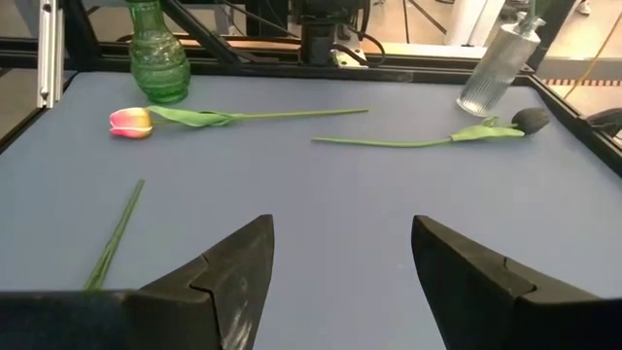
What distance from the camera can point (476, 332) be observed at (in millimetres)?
69

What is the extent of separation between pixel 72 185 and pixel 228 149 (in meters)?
0.16

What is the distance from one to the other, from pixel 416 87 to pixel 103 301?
21.26 inches

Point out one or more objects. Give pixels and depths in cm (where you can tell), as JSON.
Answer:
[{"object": "green vase", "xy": [159, 67], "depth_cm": 39.7}, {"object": "clear vase", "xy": [496, 72]}]

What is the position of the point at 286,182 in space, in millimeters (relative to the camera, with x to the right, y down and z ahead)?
(-31, 6, 340)

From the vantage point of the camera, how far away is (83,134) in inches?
14.73

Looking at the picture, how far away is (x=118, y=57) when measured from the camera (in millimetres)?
496

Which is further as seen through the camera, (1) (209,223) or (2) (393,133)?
(2) (393,133)

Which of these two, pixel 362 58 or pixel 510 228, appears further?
pixel 362 58

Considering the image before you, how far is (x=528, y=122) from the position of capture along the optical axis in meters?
0.42

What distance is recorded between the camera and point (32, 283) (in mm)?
242

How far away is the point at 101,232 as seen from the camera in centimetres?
27.9

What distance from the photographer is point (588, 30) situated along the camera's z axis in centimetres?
323.2

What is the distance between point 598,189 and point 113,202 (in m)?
0.53

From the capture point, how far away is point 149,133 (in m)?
0.38

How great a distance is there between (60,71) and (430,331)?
0.55 metres

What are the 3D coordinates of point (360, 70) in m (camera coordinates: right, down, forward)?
(0.074, -0.173, 0.512)

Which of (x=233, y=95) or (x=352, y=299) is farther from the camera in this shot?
(x=233, y=95)
